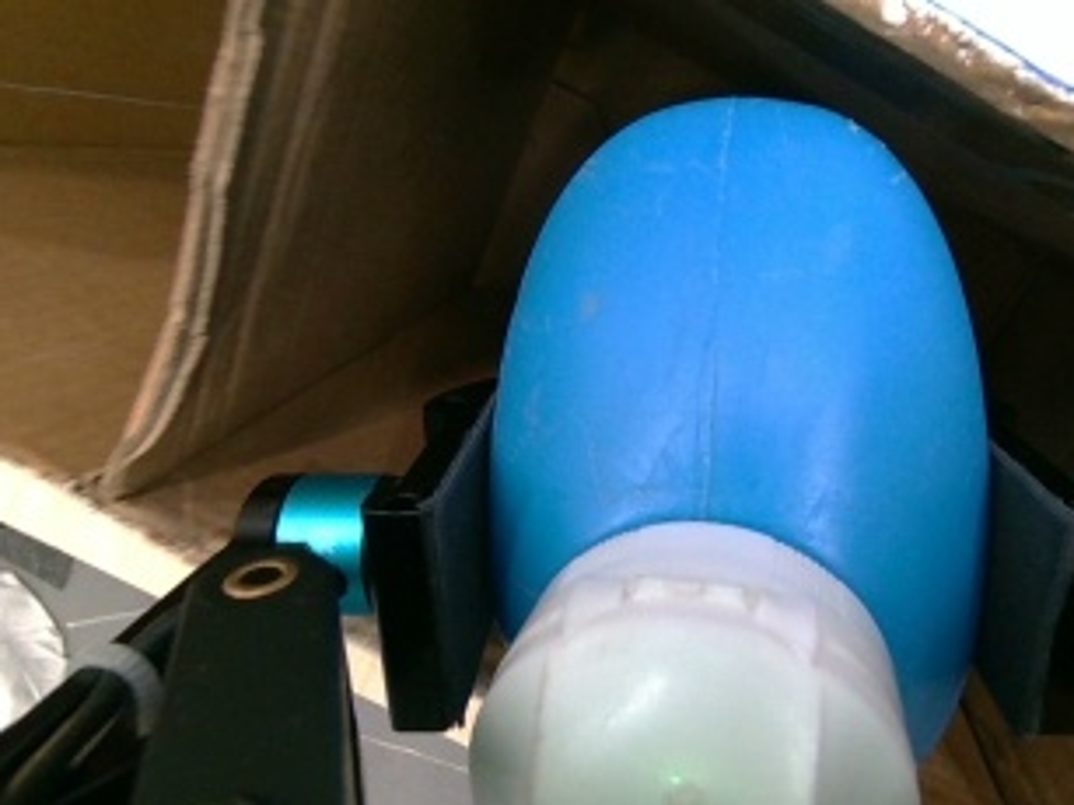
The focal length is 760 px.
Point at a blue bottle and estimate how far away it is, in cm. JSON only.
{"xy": [739, 481], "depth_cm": 7.5}
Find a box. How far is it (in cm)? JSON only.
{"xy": [229, 194], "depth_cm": 9.1}
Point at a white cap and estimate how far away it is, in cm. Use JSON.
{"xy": [690, 712], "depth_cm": 5.5}
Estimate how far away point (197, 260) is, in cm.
9.4
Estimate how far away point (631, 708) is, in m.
0.06
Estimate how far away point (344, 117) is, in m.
0.11
